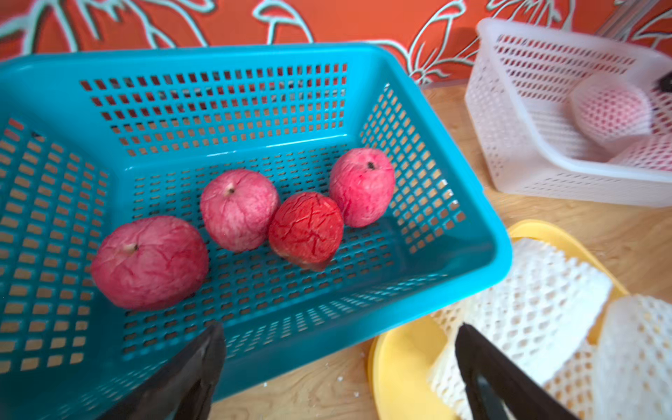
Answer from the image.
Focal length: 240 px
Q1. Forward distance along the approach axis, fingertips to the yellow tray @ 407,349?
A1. 7.7 centimeters

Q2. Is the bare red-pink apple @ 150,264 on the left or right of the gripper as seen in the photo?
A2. left

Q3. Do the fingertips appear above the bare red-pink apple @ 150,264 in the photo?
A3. no

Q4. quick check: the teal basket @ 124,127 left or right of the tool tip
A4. left

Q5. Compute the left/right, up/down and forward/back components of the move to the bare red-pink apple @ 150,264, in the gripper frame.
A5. 13.2 centimeters left; 2.2 centimeters down; 6.6 centimeters forward

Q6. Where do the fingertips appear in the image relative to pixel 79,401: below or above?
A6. above

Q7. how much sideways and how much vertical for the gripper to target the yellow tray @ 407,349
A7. 6.3 centimeters right; 12.6 centimeters down

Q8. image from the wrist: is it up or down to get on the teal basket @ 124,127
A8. up

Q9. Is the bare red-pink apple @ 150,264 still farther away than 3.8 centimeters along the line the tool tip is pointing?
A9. yes

